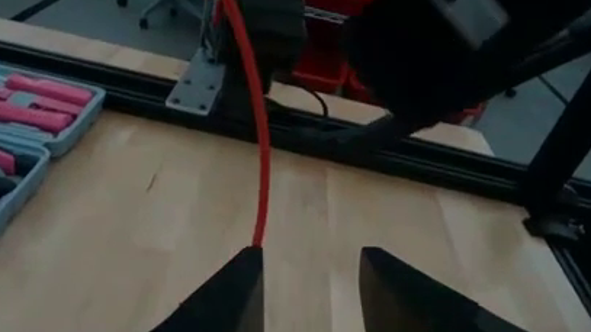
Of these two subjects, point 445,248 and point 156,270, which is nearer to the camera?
point 156,270

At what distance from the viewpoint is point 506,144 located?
2671 millimetres

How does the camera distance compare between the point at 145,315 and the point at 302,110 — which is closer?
the point at 145,315

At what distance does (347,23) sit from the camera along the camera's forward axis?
0.138 m

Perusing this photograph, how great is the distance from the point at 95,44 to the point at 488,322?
0.692 meters

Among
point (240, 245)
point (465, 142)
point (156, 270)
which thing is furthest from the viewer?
point (465, 142)

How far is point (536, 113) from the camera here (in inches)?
126.63

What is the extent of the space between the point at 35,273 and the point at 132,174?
141mm

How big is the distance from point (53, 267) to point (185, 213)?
0.120 metres

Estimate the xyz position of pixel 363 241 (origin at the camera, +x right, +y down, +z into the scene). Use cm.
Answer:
(6.4, 7.2, 45.0)

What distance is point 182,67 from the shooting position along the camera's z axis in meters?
0.660

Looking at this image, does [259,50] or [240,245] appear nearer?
[240,245]

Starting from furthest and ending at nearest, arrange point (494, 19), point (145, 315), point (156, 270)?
point (156, 270), point (145, 315), point (494, 19)

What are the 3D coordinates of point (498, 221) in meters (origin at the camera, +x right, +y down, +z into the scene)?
(0.230, 0.063, 0.541)

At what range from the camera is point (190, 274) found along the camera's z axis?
0.361 meters

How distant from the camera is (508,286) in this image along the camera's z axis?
1.468 feet

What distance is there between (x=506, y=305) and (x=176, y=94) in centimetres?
40.9

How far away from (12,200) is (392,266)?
0.350 meters

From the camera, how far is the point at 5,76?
1.656 ft

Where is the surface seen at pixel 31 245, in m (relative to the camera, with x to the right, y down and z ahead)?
(-0.201, 0.061, 0.344)

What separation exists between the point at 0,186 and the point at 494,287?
439 mm

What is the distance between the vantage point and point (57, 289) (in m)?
0.318

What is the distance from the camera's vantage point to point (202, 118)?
20.98 inches
